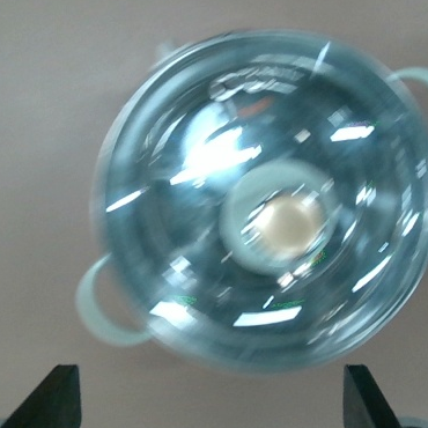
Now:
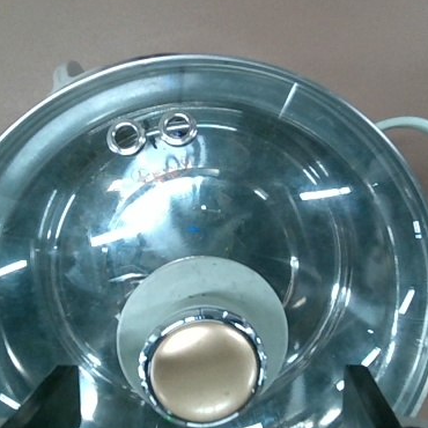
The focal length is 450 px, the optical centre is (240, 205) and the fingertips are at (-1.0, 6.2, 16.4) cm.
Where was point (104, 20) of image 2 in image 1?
[174, 6]
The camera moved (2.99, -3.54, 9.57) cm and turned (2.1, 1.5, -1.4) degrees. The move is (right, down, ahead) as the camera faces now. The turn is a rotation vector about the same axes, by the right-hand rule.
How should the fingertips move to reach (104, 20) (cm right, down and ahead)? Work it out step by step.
Match in image 1: (174, 6)
Lens distortion: small
Without the rotation = (174, 6) rotated by (-2.1, -1.5, 1.4) degrees = (168, 23)
Shift in x = 168 − 104 = 64 px
Pixels from centre = 168 − 240 = -72 px
Depth = (focal length × move right − pixels from centre × move ahead) ÷ shift = (450 × 2.99 − (-72) × 9.57) ÷ 64 = (1345.5 − (-689.04)) ÷ 64 = 2034.54 ÷ 64 = 31.8 cm
Right of the camera = (x − centre x) × depth ÷ focal length = (104 − 240) × 31.8 ÷ 450 = -9.6 cm
Down from the camera = (y − centre y) × depth ÷ focal length = (20 − 205) × 31.8 ÷ 450 = -13.1 cm
Offset = (right, down, depth) − fingertips = (-9.6, -13.1, 31.8) − (-1.0, 6.2, 16.4) = (-8.6, -19.3, 15.4) cm
Between the fingers? no
